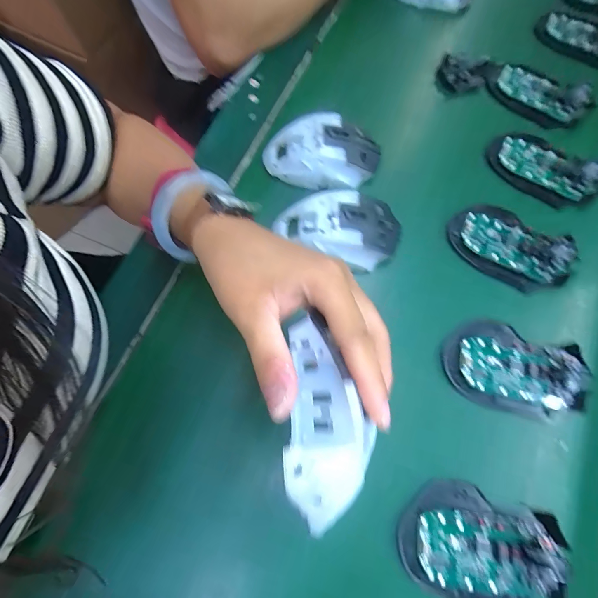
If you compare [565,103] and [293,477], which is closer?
[293,477]

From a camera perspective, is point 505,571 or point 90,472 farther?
point 90,472

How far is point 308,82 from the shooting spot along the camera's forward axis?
2.542ft

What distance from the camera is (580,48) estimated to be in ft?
1.42

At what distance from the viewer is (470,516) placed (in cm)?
24.6

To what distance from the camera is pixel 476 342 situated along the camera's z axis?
0.28 metres

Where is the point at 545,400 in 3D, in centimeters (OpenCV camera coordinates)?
(20.5, 8.4, 27.5)

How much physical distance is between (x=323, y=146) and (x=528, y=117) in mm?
265

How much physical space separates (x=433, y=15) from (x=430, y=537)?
59.7cm

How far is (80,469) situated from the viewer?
0.27m

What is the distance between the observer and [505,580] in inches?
9.15

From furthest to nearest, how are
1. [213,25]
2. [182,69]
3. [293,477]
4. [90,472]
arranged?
[182,69] > [213,25] > [90,472] > [293,477]

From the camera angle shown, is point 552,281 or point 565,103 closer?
point 552,281

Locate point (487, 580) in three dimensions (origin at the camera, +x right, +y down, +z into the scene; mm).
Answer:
(133, 198, 232)

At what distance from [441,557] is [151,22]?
2.377ft

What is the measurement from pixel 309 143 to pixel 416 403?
0.26 m

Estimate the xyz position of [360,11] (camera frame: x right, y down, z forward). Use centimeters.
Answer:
(9.6, -44.7, 51.2)

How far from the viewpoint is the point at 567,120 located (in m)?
0.38

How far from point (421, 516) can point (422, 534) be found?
1.2cm

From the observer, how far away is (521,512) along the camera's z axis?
0.25 metres

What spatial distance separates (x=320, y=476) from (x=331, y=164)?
26.8 centimetres

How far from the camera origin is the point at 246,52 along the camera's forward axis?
0.37 metres

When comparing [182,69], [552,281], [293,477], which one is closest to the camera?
[293,477]
